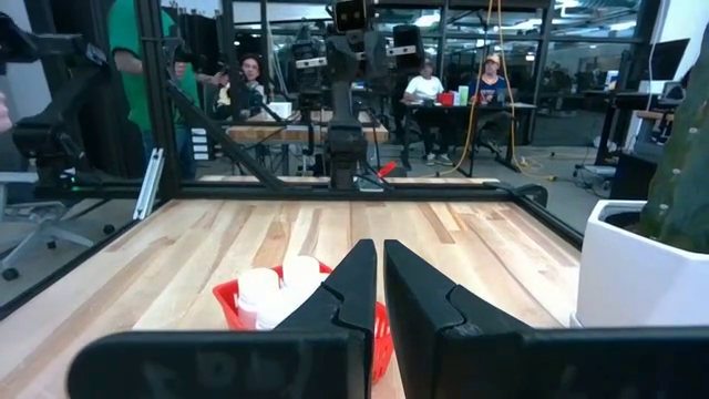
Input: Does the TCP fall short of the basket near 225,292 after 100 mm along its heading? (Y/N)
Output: Y.
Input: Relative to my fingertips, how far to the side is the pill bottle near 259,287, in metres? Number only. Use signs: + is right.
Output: -0.089
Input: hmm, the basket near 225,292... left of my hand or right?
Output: left
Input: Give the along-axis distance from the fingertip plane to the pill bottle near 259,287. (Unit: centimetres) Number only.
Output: 16.9
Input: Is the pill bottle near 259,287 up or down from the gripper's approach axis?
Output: down
